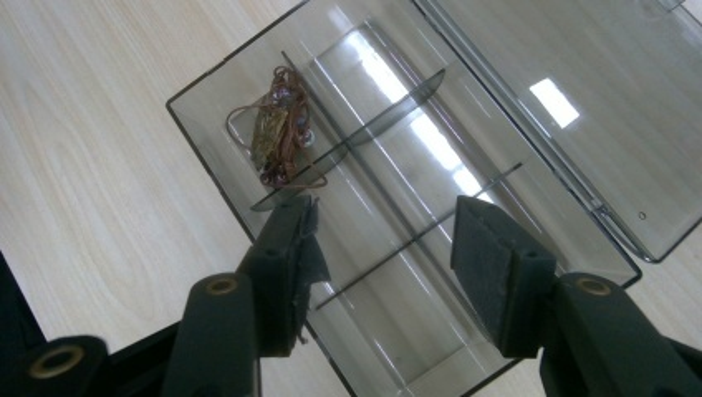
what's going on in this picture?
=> a gripper with two dark jaws is over an open clear plastic box with dividers, which has a tangled brownish bundle in one compartment.
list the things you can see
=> clear divided box, tangled brownish bundle, gripper jaws, light wood-look surface
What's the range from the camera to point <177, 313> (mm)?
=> ~205 millimeters
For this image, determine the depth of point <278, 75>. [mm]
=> ~193 millimeters
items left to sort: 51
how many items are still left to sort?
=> there are 51 items left to sort.
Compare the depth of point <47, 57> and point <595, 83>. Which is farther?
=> Point <47, 57>
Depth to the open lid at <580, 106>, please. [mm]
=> ~193 millimeters
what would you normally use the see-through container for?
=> it's normally used for storing and sorting small items.
